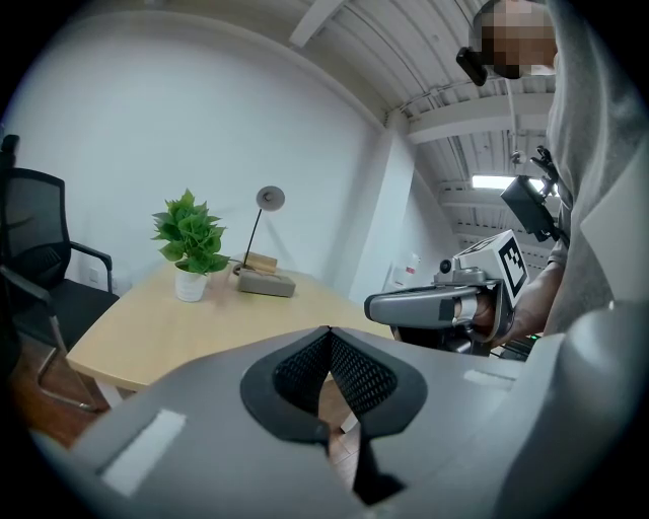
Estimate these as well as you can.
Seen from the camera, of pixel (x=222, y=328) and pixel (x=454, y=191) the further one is pixel (x=454, y=191).
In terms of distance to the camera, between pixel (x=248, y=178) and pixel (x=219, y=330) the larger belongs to pixel (x=248, y=178).
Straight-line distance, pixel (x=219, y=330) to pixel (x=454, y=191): three thousand nine hundred twenty-one millimetres.
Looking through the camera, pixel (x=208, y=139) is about six hundred ninety-six millimetres away.
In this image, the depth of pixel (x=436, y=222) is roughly two thousand seven hundred sixty millimetres.
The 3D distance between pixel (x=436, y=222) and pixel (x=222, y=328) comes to three thousand six hundred fifty-three millimetres.
